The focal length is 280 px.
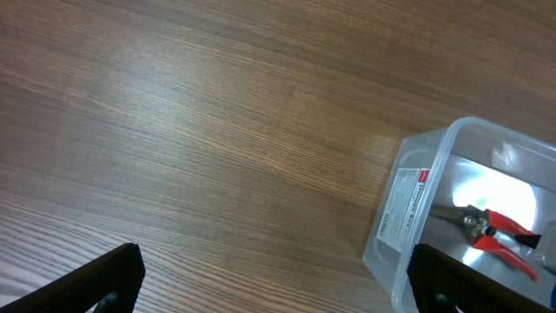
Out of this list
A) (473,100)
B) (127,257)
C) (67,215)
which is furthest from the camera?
(473,100)

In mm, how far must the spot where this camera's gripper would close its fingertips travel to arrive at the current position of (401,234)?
201

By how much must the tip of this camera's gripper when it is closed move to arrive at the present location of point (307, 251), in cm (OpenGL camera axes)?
(3.4, -7.6, -23.3)

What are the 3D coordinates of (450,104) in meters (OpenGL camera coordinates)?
(0.212, 0.065, -0.345)

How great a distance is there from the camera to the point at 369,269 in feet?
1.032

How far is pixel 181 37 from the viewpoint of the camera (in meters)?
0.312

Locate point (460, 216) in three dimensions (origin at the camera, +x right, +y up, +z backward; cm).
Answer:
(22.4, -7.2, -34.6)

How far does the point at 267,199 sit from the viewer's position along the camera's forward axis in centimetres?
32.3

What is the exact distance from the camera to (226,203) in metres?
0.319

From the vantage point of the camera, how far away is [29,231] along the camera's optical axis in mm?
298

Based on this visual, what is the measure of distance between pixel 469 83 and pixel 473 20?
7.9 cm

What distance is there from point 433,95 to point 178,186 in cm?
32.2

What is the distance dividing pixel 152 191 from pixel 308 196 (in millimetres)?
175

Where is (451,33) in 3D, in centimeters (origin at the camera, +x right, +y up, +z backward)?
(21.3, 15.3, -34.5)

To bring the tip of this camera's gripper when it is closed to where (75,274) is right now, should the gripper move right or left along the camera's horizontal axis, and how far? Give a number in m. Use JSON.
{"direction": "left", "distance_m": 0.050}

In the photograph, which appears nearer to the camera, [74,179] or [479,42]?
[74,179]

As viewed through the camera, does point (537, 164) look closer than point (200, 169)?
No

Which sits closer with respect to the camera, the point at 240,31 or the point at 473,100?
the point at 240,31

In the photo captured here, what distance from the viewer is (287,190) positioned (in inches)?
12.82

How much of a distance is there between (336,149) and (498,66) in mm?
235

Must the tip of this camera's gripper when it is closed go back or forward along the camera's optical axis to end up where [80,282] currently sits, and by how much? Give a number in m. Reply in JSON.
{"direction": "back", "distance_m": 0.028}

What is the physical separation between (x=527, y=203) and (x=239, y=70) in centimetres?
39.8

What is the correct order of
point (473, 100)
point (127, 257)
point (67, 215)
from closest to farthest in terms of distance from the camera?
point (127, 257) → point (67, 215) → point (473, 100)

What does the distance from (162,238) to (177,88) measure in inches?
6.60

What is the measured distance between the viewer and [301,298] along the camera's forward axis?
0.329 m

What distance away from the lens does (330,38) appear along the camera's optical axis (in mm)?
329

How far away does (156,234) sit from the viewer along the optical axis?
0.311 m
